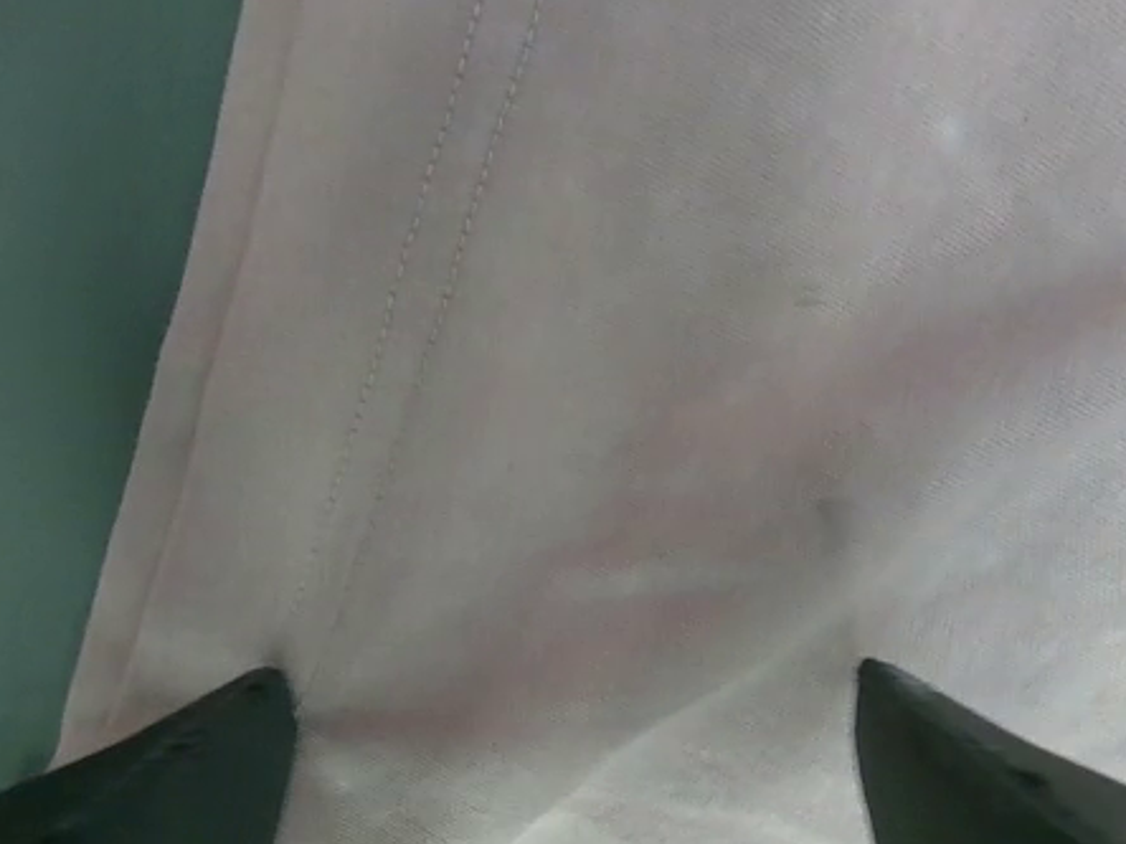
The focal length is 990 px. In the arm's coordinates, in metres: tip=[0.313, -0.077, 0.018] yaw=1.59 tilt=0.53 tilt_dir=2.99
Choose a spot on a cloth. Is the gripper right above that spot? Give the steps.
Cloth: pixel (680, 333)
Where the gripper would land: (564, 676)
Offset right in the image ≈ 0.016 m
Offset up in the image ≈ 0.052 m
Image right, in the arm's axes = (cos(yaw), sin(yaw)) = (cos(1.59), sin(1.59)) = (-0.019, 1.000)
Image up, in the arm's axes = (-sin(yaw), cos(yaw)) = (-1.000, -0.019)
Move = offset right × image right + offset up × image up = 0.016 × (-0.019, 1.000) + 0.052 × (-1.000, -0.019) = (-0.052, 0.015) m
New position = tip + move = (0.313, -0.077) + (-0.052, 0.015) = (0.261, -0.062) m
Length of the move = √((-0.052)² + 0.015²) = 0.054 m
Lined up (within 0.02 m)? 0.054 ≥ 0.02, so no
